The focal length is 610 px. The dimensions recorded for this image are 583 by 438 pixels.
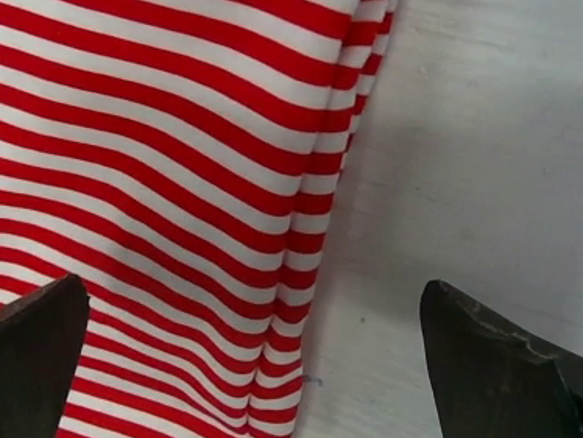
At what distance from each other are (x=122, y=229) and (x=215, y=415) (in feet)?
0.194

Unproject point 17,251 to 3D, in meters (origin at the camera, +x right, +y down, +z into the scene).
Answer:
(-0.079, 0.010, 0.175)

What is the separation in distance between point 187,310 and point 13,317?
5.3 centimetres

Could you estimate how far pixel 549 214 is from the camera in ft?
0.453

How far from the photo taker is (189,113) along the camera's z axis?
0.456 feet

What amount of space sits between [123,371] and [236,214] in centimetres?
7.1

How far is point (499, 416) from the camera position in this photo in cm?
10.1

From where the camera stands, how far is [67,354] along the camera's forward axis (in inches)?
5.40

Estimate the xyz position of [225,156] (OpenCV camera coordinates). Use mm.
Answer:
(-15, -14, 137)

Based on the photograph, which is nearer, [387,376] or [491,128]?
[491,128]

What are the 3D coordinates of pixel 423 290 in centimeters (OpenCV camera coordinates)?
(3.3, 1.8, 15.6)

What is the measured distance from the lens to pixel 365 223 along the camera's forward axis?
0.155 metres

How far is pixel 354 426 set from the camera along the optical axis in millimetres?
178

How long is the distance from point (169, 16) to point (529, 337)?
0.098 m

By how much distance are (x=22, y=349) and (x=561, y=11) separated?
0.125 m

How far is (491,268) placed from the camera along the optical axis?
0.483 ft

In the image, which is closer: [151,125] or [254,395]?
[151,125]

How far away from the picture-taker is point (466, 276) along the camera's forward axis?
0.150m

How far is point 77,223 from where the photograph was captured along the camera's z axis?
164mm

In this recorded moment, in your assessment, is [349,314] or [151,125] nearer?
[151,125]
